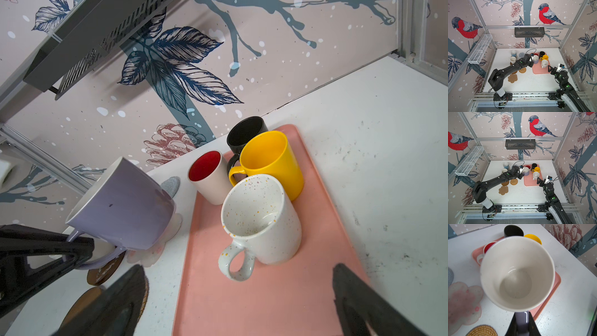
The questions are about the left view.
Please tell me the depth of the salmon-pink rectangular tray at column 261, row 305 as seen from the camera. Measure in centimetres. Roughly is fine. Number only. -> 25
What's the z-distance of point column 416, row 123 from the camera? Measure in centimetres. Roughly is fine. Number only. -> 28
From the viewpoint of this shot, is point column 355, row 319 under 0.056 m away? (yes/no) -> No
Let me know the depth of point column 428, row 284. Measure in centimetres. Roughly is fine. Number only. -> 17
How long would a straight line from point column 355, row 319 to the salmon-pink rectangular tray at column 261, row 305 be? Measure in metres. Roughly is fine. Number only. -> 0.20
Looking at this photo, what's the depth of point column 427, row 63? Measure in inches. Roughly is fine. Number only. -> 16
